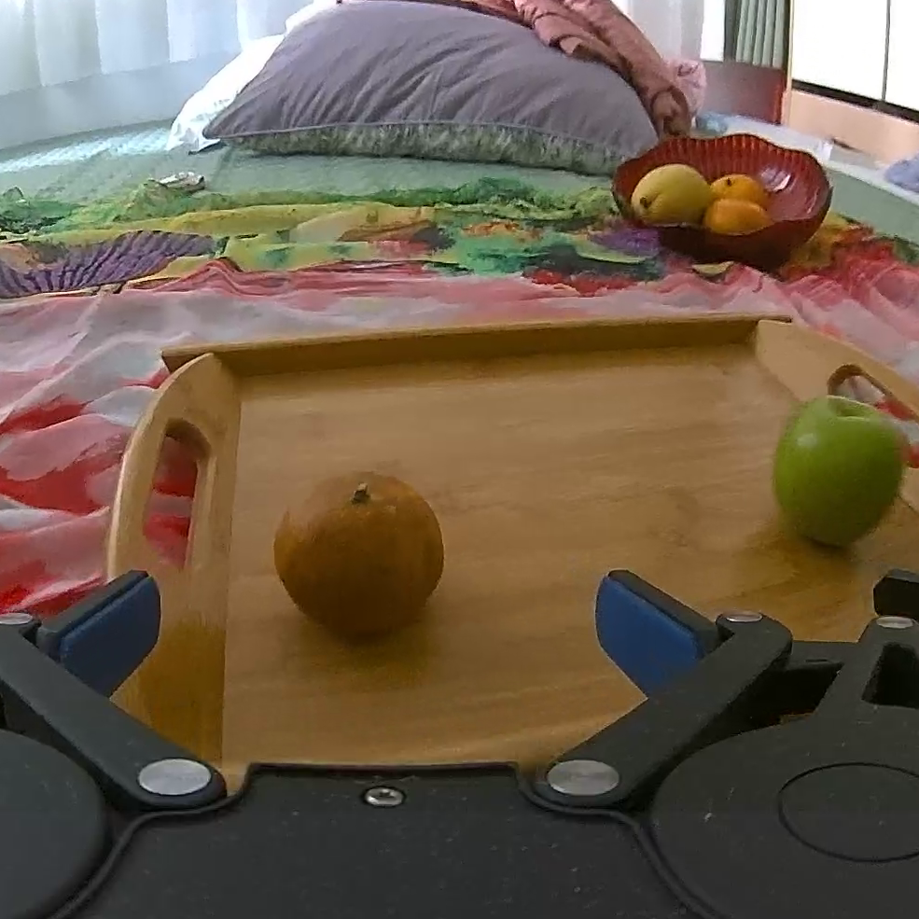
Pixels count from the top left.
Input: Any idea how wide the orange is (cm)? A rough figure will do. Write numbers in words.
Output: five centimetres
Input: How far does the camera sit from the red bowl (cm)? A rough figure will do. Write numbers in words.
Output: fifty-six centimetres
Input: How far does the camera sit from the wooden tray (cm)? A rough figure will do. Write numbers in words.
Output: thirty-one centimetres
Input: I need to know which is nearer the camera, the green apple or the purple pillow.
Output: the green apple
